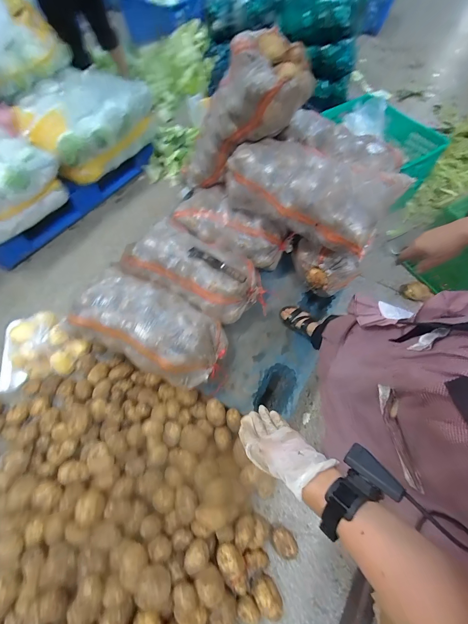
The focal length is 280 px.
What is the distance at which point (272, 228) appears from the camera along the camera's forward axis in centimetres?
125.4

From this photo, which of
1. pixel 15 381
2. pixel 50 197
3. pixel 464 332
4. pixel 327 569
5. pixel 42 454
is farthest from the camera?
pixel 50 197

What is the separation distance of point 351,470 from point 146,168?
6.322 feet

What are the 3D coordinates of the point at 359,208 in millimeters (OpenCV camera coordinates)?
(412, -340, 922)

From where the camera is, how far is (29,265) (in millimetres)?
1528

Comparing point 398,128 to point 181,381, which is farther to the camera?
point 398,128

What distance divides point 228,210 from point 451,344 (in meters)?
0.992

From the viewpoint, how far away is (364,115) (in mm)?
1548

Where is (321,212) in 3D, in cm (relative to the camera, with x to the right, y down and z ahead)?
(28.9, -33.2, 93.1)

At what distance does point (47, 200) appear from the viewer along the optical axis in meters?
1.423

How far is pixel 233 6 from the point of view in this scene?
1583 millimetres

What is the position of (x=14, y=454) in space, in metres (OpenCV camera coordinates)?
(-0.818, 0.530, 1.046)

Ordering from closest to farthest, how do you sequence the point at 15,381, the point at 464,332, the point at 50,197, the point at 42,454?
1. the point at 464,332
2. the point at 42,454
3. the point at 15,381
4. the point at 50,197

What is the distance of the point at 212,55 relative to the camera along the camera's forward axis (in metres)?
1.704

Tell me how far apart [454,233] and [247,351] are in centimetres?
79.2

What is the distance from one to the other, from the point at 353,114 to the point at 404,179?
2.877ft

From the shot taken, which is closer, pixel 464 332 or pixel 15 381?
pixel 464 332

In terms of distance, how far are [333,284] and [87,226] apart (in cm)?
142.0

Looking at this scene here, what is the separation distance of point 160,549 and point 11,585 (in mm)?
456

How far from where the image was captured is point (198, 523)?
882 millimetres

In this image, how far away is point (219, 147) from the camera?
1169 millimetres

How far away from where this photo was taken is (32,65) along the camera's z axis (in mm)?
1550
